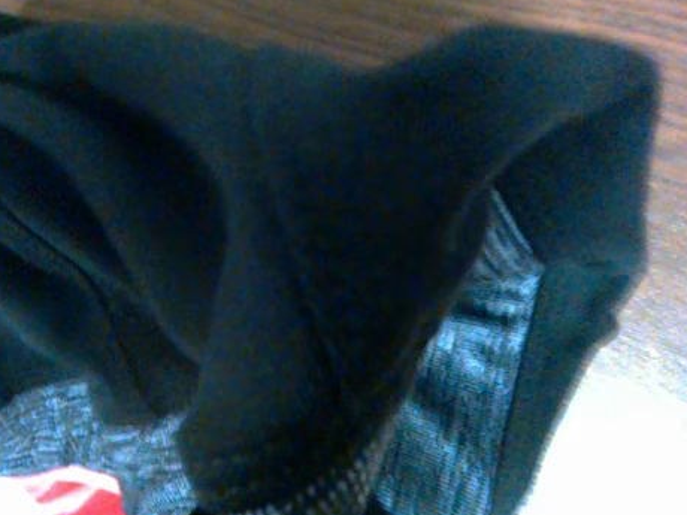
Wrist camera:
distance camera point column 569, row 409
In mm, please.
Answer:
160 millimeters
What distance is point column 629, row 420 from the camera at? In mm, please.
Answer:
157 millimeters
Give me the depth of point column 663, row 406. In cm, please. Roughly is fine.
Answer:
15 centimeters
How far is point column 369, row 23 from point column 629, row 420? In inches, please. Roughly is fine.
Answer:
6 inches
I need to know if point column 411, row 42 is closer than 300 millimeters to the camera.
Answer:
Yes
